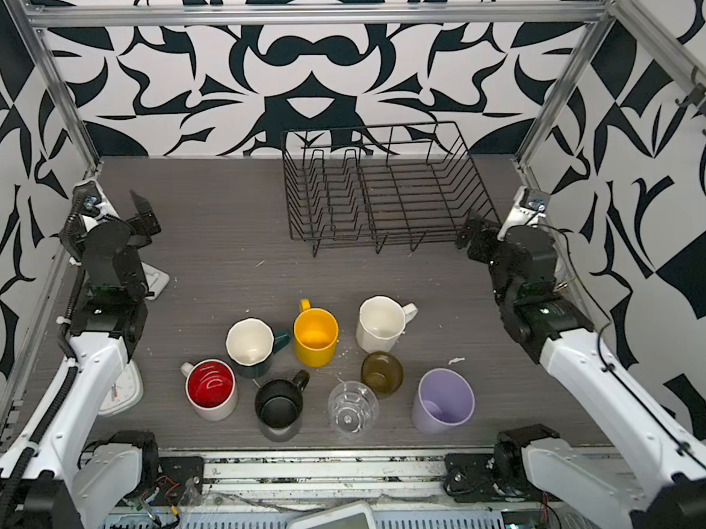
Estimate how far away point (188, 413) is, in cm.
79.9
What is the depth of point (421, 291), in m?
0.991
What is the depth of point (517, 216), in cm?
70.2
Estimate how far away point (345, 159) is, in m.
1.161
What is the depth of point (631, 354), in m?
0.899
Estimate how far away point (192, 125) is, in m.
1.203
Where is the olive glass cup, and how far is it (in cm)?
(383, 373), 85.9 cm
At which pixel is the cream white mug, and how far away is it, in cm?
(381, 320), 88.8 cm
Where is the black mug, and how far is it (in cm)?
(279, 403), 82.7 cm
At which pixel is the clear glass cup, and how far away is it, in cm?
(354, 406), 83.0 cm
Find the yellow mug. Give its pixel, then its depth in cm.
(315, 333), 90.2 cm
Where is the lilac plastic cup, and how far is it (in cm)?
(440, 405), 82.9 cm
